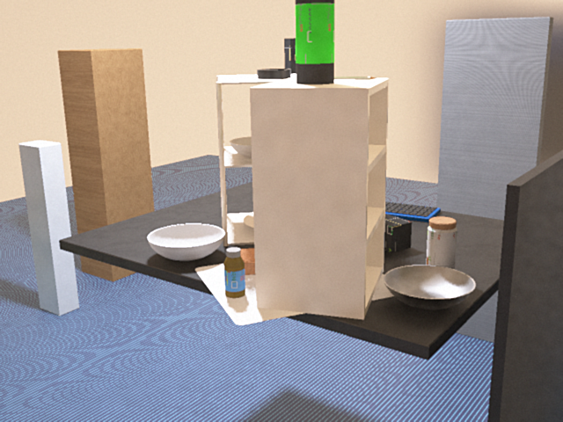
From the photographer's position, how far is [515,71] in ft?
8.396

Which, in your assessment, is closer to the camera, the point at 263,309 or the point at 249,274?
the point at 263,309

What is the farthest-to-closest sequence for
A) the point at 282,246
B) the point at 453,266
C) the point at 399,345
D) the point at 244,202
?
1. the point at 244,202
2. the point at 453,266
3. the point at 282,246
4. the point at 399,345

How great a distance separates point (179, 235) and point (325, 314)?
0.579m

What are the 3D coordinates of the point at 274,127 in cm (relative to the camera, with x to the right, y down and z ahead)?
(-1.4, -15.8, 116.8)

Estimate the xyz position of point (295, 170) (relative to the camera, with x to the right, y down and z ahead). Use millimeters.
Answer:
(26, -78, 1178)

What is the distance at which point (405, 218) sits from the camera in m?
1.868

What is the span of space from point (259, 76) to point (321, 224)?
0.603 metres

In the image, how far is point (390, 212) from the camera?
190.1cm

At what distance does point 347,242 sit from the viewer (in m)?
1.185

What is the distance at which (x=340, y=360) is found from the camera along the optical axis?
9.075 feet

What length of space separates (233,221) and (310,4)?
0.839 m

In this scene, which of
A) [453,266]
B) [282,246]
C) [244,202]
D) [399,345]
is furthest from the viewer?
[244,202]

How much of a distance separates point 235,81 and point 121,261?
54.5 centimetres

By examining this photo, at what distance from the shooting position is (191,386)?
257.8 cm

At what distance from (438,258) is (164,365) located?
173.2cm

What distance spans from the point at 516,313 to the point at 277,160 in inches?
19.80

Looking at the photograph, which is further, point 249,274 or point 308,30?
point 249,274

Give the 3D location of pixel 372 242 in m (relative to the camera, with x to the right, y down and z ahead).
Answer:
(0.211, 0.072, 1.440)

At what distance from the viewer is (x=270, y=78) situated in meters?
1.623

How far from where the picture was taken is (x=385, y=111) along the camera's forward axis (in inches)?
53.25

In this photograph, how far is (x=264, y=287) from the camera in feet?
4.146

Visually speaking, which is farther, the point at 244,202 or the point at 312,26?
the point at 244,202
